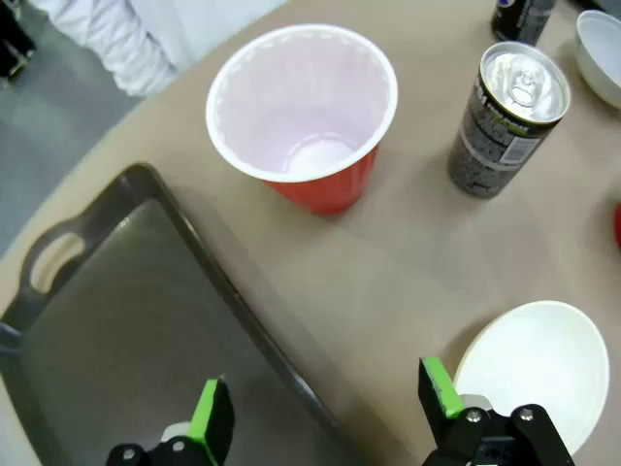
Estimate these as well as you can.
Pixel column 96, row 224 is how far from the camera? (in cm) Leave out the unit.

27.3

Depth to pixel column 331, row 391, please. (in cm) Leave out the unit.

22.8

From this vantage point, how far off is pixel column 258, row 268? (in cm) Leave out the unit.

25.5

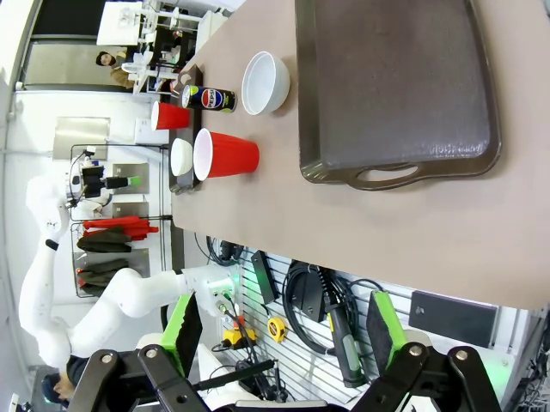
Pixel column 241, row 106 is how far from the camera? (in cm) Leave out the unit.

66.3

Depth to pixel column 23, row 183, please. (in cm) Leave out the unit.

287.9

From this vantage point, how far off is pixel column 423, row 269? (in cm) Leave out the unit.

31.6

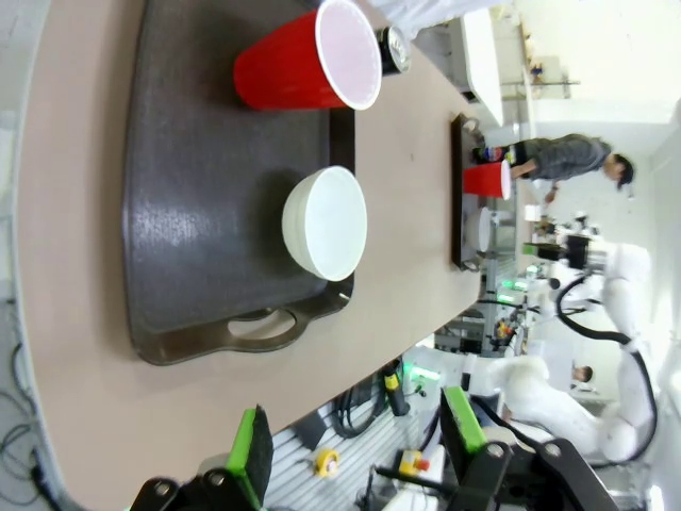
Pixel column 167, row 26 is how far from the camera? (in cm) Leave out the unit.

24.9

Depth to pixel column 465, row 60, please. (in cm) Leave out the unit.

110.3

From this vantage point, how far off is pixel column 62, row 96? (in cm) Leave out the unit.

19.0

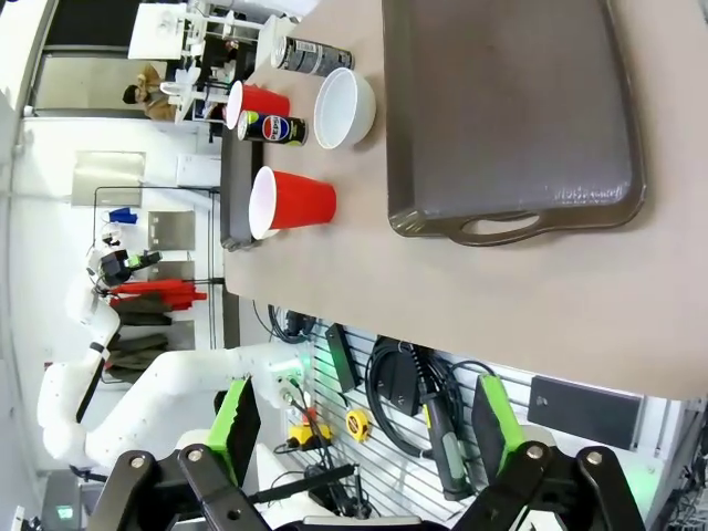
Pixel column 545, row 306 is how far from the camera? (in cm) Leave out the unit.

31.6

Depth to pixel column 33, row 414, please. (in cm) Leave out the unit.

300.4

From this vantage point, how far off is pixel column 175, row 268? (in cm) Leave out the unit.

380.3

